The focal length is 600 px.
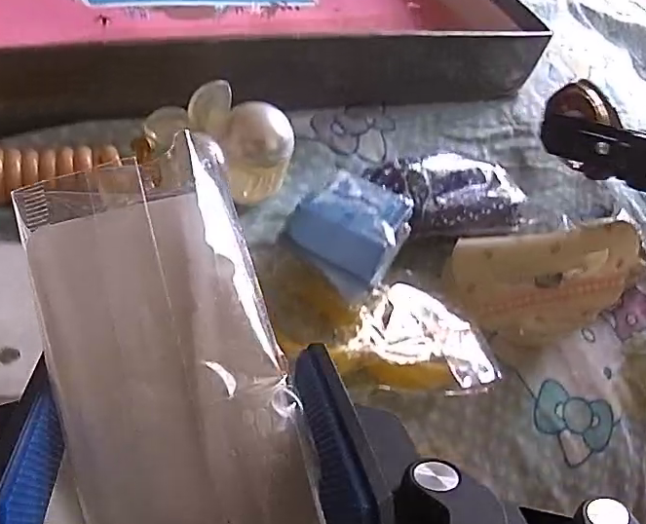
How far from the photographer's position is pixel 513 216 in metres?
0.23

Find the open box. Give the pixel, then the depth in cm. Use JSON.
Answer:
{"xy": [222, 72], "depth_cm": 19.4}

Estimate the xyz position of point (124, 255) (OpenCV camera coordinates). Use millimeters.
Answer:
(-34, -1, 99)

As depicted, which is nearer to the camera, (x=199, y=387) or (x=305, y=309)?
(x=199, y=387)

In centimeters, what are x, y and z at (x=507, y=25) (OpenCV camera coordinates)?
(10.8, -12.6, 30.6)

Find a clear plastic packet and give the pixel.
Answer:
(173,366)

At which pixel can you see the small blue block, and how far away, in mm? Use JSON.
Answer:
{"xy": [349, 218], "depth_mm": 172}

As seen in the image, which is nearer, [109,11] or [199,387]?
[199,387]

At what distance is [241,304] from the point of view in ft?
0.34

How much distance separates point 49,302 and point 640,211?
301mm

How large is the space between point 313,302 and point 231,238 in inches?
2.83

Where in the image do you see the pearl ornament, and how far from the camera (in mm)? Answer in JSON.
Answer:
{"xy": [261, 150], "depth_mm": 177}

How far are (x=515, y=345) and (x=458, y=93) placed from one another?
127mm

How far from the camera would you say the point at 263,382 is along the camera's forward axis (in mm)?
101

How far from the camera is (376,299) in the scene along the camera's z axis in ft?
0.63

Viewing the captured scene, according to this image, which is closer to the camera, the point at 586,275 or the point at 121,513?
the point at 121,513

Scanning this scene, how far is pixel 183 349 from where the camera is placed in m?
0.10

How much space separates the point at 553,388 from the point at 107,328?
0.578ft

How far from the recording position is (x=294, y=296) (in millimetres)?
179

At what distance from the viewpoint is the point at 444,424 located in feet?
0.61

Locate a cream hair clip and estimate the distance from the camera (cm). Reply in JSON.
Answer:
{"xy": [544, 277], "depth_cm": 20.4}

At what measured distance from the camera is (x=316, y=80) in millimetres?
221
